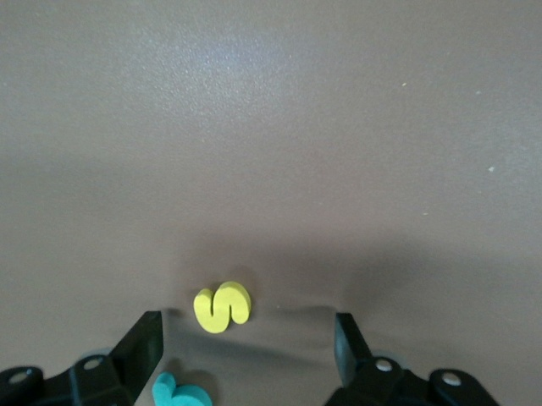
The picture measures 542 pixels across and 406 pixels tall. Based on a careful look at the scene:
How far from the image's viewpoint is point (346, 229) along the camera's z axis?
5.91 inches

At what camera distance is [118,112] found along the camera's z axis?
0.496 feet

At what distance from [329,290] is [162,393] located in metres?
0.09

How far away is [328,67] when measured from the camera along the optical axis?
0.14 metres

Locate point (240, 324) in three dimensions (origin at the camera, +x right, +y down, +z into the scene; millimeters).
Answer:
(-16, 58, 158)

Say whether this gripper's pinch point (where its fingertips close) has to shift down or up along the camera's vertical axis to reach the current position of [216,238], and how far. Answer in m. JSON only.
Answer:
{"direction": "up", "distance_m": 0.044}

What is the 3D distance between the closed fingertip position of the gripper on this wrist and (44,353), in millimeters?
107

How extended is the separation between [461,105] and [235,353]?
15.5 centimetres

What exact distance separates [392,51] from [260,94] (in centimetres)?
6.0

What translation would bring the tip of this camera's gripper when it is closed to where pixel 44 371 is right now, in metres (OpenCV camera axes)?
(-0.106, 0.026, 0.002)

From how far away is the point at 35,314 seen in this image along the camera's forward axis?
16.3cm

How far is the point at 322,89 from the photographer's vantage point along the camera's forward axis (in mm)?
145

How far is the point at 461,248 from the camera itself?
14.8 centimetres

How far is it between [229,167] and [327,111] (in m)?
0.05

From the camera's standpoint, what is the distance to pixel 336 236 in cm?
15.1

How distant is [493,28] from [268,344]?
0.17m

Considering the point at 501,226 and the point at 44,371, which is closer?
the point at 501,226

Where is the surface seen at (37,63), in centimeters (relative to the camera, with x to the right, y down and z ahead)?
(-11.0, -6.6, 15.1)

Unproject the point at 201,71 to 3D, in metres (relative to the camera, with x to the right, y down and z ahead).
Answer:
(-0.032, -0.060, 0.147)

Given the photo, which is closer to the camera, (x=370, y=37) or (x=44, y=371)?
(x=370, y=37)

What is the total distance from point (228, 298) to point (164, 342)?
0.144ft

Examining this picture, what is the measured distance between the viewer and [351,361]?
12.0 cm

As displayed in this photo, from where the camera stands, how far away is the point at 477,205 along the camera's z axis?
0.477ft

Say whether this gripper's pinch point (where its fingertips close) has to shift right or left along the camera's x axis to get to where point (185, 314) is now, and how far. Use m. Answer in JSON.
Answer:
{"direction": "left", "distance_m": 0.032}
